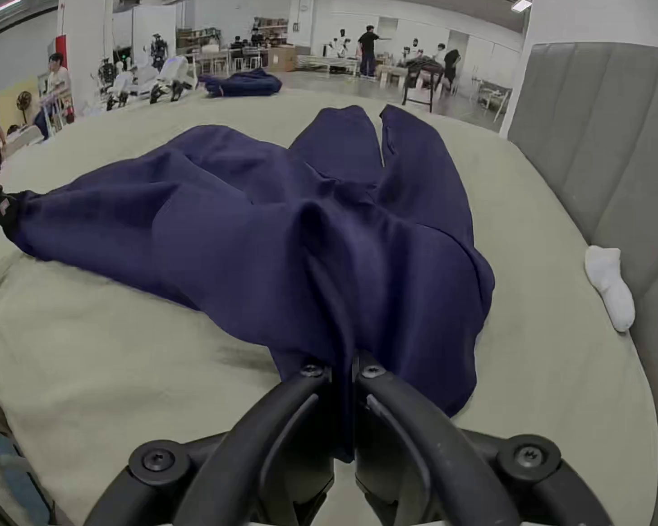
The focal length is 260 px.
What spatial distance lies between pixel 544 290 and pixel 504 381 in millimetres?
130

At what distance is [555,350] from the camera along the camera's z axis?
157mm

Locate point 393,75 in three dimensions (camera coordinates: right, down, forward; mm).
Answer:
(1775, -5307, 5837)

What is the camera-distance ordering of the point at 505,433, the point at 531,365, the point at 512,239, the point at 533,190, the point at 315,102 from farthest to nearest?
the point at 315,102, the point at 533,190, the point at 512,239, the point at 531,365, the point at 505,433

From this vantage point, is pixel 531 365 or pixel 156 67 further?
pixel 156 67

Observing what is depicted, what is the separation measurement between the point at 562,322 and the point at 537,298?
3.8cm

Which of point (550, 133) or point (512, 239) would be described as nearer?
point (512, 239)

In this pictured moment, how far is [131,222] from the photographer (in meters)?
0.211

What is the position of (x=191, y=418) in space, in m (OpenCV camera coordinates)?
(-0.087, 0.099, 0.129)

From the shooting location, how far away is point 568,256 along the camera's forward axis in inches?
9.90

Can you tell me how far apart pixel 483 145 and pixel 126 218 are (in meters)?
0.754

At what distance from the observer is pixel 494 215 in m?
0.299

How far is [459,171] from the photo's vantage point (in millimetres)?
391

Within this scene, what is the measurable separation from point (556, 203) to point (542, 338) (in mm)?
379

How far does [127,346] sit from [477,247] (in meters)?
0.339

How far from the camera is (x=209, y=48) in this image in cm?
358.7

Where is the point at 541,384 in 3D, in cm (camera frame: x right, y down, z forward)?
(16.1, 9.9, 13.8)

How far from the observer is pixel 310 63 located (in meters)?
6.345

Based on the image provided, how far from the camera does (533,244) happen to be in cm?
26.2

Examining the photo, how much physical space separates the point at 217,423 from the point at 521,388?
20.7 cm

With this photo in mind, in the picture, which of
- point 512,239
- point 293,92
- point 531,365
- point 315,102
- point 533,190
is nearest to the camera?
point 531,365

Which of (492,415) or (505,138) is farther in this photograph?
(505,138)

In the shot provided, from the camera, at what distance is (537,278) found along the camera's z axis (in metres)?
0.218
